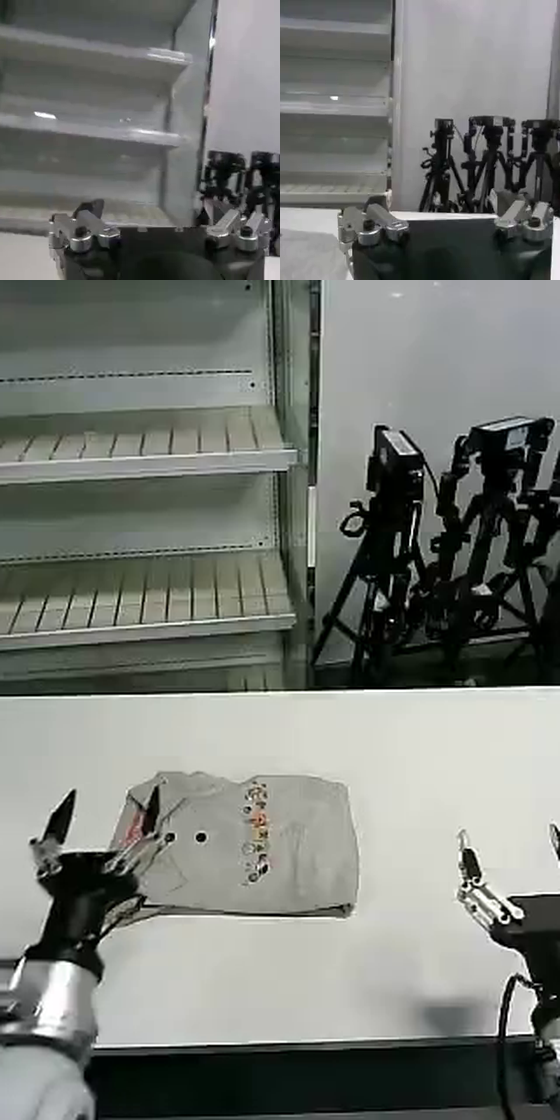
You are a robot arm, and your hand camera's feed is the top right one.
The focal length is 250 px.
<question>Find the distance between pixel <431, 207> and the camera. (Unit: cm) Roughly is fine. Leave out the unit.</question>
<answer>116</answer>
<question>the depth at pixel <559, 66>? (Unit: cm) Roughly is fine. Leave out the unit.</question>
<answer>172</answer>
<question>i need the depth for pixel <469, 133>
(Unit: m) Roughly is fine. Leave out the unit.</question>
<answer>1.22</answer>
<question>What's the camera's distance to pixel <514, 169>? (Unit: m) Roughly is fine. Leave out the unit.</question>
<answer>1.47</answer>
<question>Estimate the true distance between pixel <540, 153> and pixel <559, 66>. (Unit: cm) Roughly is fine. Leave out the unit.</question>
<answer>82</answer>
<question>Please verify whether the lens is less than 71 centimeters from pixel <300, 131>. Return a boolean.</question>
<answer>false</answer>
